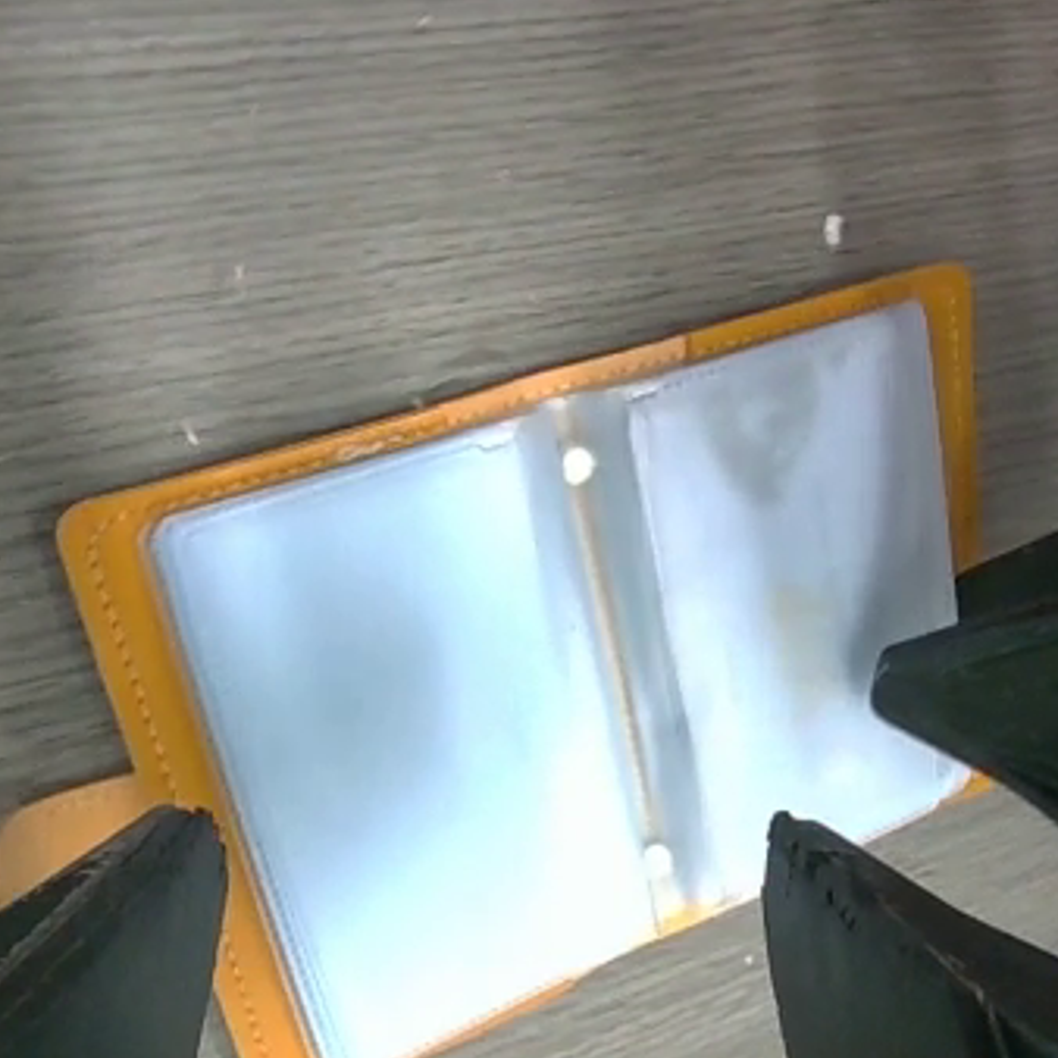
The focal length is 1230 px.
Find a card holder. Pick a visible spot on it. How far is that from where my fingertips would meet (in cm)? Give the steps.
Where the fingertips would meet: pixel (488, 849), depth ≈ 14.9 cm
Card holder: pixel (496, 662), depth ≈ 19.2 cm
Forward = object depth − fingertip depth = 19.2 − 14.9 = 4.3 cm
Right of the fingertips ≈ 0.0 cm
Down from the fingertips ≈ -2.4 cm
Straight-line distance = √(forward² + right² + down²) = √(4.3² + 0.0² + (-2.4)²) = 4.9 cm
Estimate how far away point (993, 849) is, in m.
0.26
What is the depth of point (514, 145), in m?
0.18
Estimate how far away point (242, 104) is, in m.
0.17
